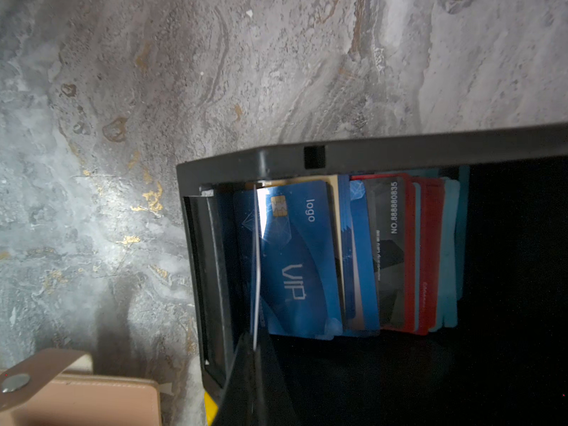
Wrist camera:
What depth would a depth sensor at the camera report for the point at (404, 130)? 6.3 in
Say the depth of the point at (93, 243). 5.6 in
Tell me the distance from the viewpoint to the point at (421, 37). 6.0 in
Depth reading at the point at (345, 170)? 2.9 in
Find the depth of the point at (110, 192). 5.5 in
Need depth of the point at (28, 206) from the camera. 5.2 in
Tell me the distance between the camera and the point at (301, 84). 5.8 in
